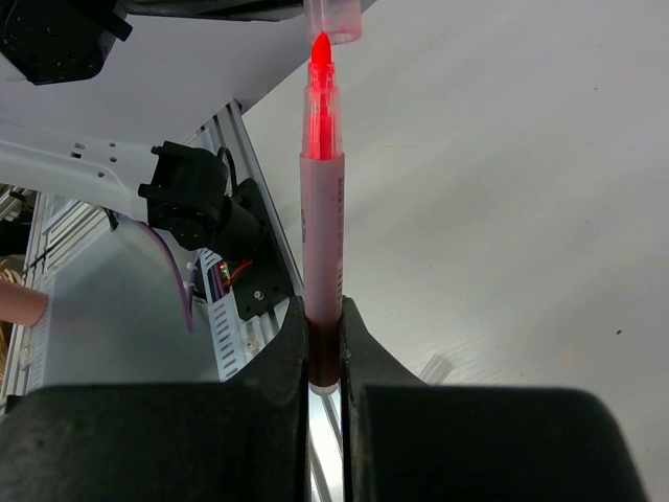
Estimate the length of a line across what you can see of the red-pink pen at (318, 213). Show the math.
Real size ~ 1.0 cm
Edges: (302, 213), (343, 213)
Size in pixels = 343 - 302 = 41 px
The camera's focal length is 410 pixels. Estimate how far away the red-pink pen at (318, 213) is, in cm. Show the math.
Depth = focal length * real size / size in pixels = 410 * 1.0 / 41 = 10.0 cm
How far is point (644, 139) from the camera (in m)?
0.318
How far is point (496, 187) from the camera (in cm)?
36.7
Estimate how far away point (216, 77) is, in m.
0.661
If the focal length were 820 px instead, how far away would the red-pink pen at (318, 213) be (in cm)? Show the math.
Depth = focal length * real size / size in pixels = 820 * 1.0 / 41 = 20.0 cm
